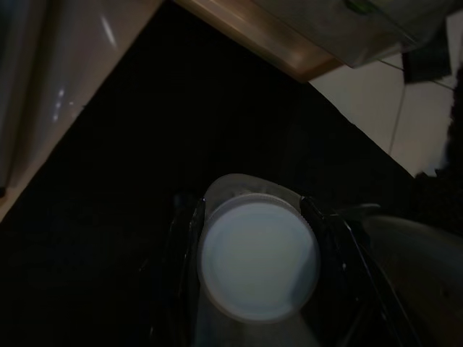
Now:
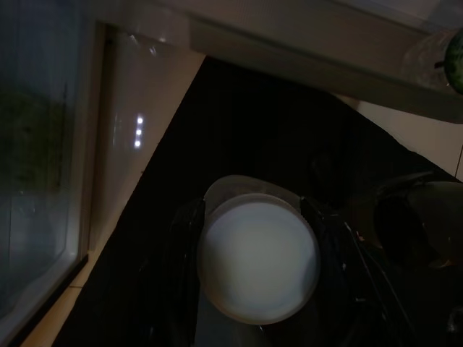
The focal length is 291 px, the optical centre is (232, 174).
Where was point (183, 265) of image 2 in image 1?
on the gripper
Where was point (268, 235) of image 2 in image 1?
moved
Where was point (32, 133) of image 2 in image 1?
out of view
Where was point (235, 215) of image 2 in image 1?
moved
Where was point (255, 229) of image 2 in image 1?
moved
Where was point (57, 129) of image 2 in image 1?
out of view
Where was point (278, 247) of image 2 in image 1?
moved
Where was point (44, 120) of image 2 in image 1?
out of view
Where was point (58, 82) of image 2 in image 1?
out of view
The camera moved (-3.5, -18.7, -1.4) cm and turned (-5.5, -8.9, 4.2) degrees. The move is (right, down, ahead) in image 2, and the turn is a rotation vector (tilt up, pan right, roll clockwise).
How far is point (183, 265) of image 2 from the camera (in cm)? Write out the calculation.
Same point in image 1: it moves with the camera, so can't triangulate
Depth ≈ 7.3 cm
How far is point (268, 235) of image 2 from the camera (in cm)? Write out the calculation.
Same point in image 1: it moved, so can't triangulate
Depth ≈ 8.5 cm
